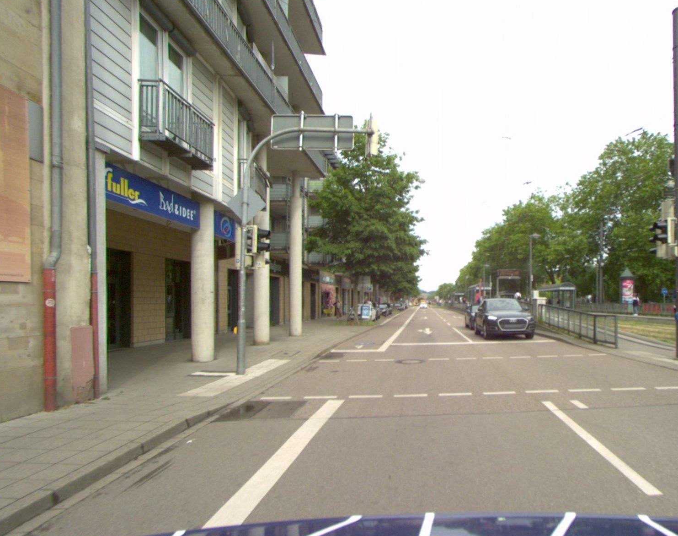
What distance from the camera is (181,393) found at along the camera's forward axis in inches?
319

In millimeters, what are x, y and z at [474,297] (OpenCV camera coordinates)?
(15239, 3258, 44127)

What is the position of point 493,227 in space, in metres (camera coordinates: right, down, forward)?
(29.84, -7.97, 75.77)

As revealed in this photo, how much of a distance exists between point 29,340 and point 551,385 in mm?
7727

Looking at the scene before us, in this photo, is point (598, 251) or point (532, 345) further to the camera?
point (598, 251)

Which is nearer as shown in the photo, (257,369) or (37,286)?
(37,286)

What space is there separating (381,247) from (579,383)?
69.7 feet

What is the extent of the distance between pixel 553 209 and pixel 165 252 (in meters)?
60.5

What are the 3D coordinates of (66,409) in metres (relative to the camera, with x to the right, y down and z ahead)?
(-3.52, 1.94, 6.41)

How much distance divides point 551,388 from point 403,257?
20.2 meters

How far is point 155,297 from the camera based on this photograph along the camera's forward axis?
611 inches

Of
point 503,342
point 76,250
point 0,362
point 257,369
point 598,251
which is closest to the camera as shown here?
point 0,362

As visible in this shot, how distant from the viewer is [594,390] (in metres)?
6.28

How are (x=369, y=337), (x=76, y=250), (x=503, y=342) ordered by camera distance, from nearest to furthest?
1. (x=76, y=250)
2. (x=503, y=342)
3. (x=369, y=337)

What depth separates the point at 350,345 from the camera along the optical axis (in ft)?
52.0

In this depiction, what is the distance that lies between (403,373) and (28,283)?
6309 millimetres

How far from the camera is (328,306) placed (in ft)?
134

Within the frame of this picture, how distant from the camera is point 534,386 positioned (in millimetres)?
6942

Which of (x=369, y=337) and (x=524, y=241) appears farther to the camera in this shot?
(x=524, y=241)

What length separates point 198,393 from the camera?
7.96 meters

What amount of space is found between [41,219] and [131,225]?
8695mm

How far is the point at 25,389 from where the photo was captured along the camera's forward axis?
19.3 feet

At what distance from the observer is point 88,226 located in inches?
279
